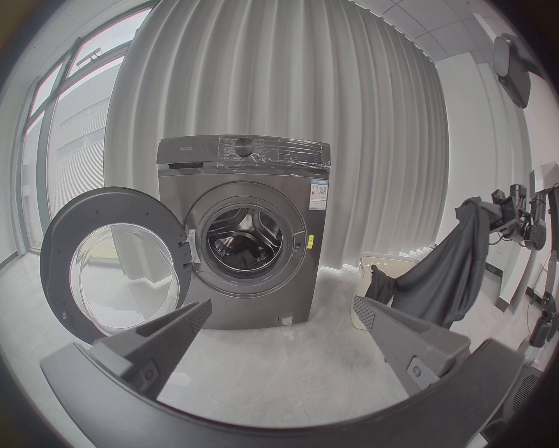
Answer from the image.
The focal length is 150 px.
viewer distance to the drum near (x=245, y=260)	664 millimetres
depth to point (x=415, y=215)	1299 millimetres
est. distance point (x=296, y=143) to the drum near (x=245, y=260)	519 millimetres
